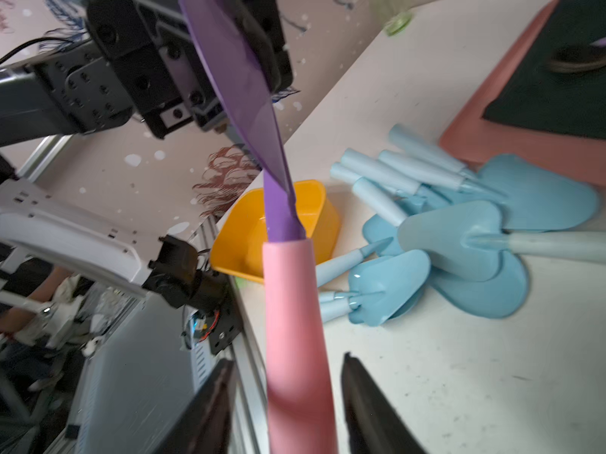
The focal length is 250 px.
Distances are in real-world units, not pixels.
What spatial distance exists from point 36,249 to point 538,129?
1.985 ft

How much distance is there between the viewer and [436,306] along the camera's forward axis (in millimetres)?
267

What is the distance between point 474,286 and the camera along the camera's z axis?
25.4 centimetres

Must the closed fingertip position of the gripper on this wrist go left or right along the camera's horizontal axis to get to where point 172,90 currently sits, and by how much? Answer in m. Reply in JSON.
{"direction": "left", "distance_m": 0.075}

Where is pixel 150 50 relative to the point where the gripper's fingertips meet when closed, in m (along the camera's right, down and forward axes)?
(-0.077, -0.139, 0.036)

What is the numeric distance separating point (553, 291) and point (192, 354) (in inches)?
19.64

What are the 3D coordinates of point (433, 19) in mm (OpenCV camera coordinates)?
(268, -402, 545)

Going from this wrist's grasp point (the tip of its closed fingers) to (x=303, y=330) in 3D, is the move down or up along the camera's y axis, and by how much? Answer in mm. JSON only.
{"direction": "up", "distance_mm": 19}

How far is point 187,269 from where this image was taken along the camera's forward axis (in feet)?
1.313

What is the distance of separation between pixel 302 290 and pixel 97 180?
0.717 meters

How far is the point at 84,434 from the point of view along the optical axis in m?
0.541

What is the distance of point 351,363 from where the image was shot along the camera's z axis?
0.091 meters

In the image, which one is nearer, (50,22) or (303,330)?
(303,330)

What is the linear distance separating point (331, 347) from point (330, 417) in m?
0.241

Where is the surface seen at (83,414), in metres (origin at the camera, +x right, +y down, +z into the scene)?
(-0.539, 0.429, 0.590)

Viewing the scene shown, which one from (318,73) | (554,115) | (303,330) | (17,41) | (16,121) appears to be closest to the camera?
(303,330)

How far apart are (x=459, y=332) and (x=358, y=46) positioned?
747 mm

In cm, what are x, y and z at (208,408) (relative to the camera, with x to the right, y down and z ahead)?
(-2.6, 4.6, 6.8)

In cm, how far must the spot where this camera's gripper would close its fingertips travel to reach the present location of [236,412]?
31.7

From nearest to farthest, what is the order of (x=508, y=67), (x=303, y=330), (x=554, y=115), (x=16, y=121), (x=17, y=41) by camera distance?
1. (x=303, y=330)
2. (x=16, y=121)
3. (x=554, y=115)
4. (x=508, y=67)
5. (x=17, y=41)

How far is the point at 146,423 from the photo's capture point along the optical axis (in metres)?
0.437

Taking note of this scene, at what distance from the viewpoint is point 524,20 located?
1.285 ft

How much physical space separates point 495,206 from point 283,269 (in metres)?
0.263

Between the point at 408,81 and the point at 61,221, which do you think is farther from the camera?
the point at 408,81

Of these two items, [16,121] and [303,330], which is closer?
[303,330]

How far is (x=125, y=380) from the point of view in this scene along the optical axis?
0.551m

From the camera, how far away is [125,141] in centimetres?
57.5
